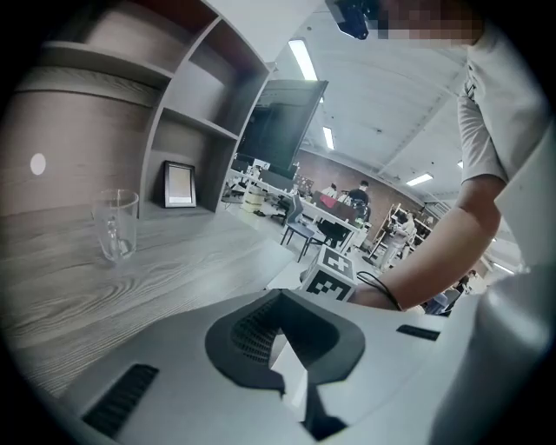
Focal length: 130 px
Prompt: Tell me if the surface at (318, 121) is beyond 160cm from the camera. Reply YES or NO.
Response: YES.

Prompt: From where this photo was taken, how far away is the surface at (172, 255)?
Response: Its depth is about 20.7cm.

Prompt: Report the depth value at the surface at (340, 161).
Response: The depth is 409.0cm.

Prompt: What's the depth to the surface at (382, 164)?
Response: Somewhere near 331.7cm.

